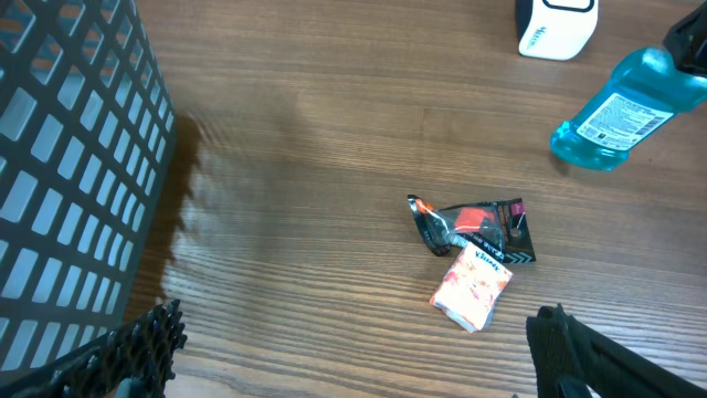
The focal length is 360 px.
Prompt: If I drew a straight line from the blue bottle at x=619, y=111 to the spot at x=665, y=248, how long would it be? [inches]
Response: A string stretched from the blue bottle at x=619, y=111 to the spot at x=665, y=248 would measure 7.8 in.

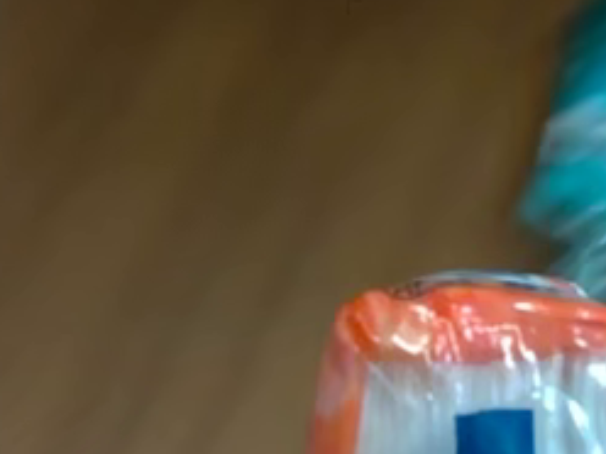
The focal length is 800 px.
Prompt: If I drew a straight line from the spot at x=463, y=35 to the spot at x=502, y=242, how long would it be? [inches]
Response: A string stretched from the spot at x=463, y=35 to the spot at x=502, y=242 would measure 5.1 in.

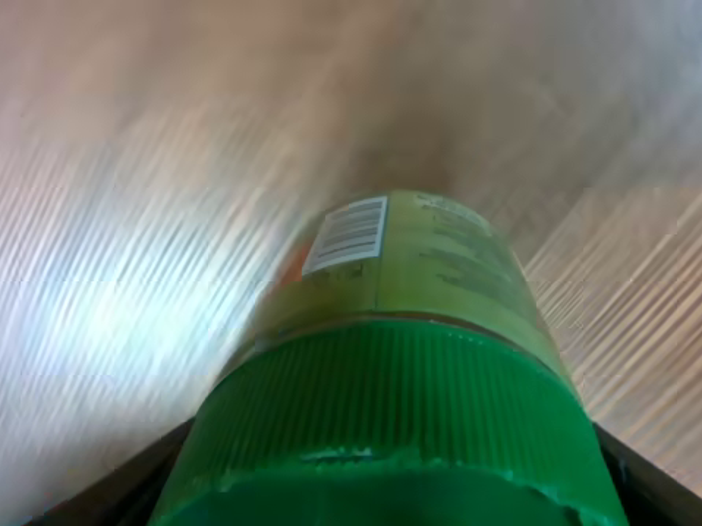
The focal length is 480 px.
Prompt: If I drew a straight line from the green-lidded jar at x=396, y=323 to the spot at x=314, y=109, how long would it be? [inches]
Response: A string stretched from the green-lidded jar at x=396, y=323 to the spot at x=314, y=109 would measure 4.1 in.

